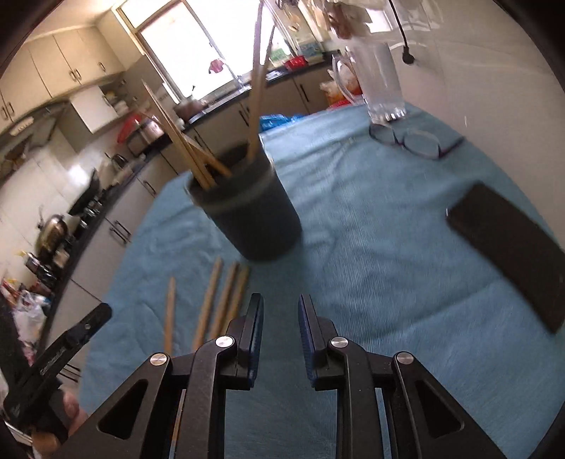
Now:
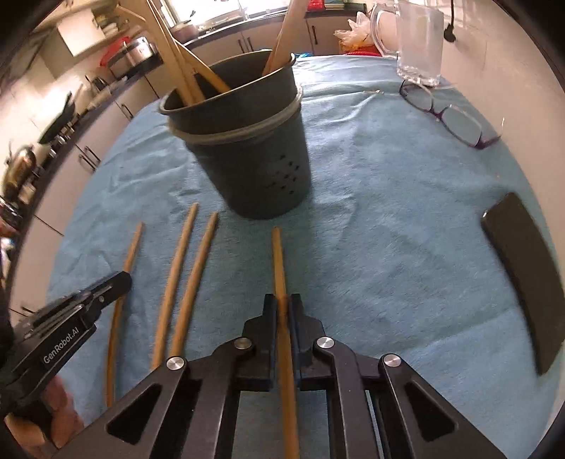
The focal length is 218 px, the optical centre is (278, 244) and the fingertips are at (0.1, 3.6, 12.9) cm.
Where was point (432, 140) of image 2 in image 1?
[398, 167]
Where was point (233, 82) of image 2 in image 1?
[233, 167]
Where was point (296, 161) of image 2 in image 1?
[283, 214]
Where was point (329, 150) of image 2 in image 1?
[314, 201]
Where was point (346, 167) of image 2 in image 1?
[327, 211]
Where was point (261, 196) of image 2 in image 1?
[263, 244]
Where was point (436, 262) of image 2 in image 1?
[406, 261]
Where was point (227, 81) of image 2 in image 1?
[228, 166]
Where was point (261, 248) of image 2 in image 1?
[269, 281]
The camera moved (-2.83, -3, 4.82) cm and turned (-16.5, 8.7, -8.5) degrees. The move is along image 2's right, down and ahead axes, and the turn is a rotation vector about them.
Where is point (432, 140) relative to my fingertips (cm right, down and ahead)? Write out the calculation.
Match in image 1: (398, 167)
Lens distortion: too large to triangulate
Depth ~ 16.2 cm
Right of the camera ~ 15.7 cm
Down from the camera ~ -10.6 cm
From the fingertips = (right, down, depth) - fingertips = (15.7, -10.6, 16.2) - (0.1, 3.6, 12.9) = (15.6, -14.2, 3.3) cm
Between the fingers? no
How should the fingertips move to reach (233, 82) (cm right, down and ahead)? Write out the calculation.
Match in image 1: (233, 167)
Lens distortion: too large to triangulate
Depth ~ 11.6 cm
Right of the camera ~ -3.1 cm
Down from the camera ~ -11.1 cm
From the fingertips = (right, down, depth) - fingertips = (-3.1, -11.1, 11.6) - (0.1, 3.6, 12.9) = (-3.2, -14.7, -1.3) cm
Between the fingers? no
